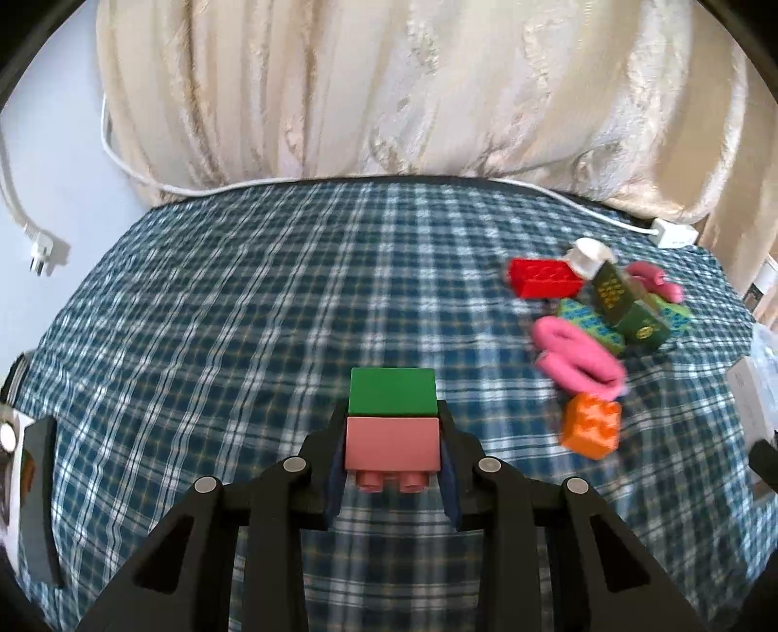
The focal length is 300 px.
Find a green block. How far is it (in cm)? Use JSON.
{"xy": [379, 391], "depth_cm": 10.8}
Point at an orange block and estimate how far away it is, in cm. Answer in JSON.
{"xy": [592, 420], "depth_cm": 13.9}
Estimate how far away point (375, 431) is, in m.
0.098
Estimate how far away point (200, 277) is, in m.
0.258
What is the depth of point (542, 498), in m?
0.065
